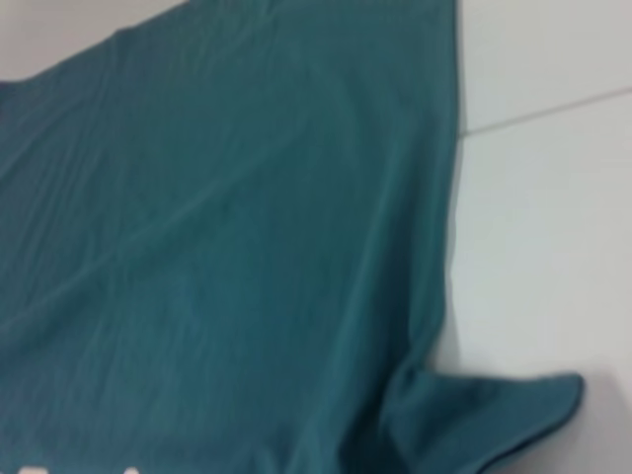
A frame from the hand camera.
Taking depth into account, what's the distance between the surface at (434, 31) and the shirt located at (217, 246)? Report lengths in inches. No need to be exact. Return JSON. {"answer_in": 8}
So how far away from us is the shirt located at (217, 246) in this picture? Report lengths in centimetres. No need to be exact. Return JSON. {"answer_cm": 40}
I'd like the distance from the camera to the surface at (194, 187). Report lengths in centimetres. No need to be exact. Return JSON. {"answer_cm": 45}
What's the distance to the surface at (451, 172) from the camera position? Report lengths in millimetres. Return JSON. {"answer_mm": 342}
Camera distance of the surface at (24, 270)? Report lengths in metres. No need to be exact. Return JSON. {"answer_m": 0.49}
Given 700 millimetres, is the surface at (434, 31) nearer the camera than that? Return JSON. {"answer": true}
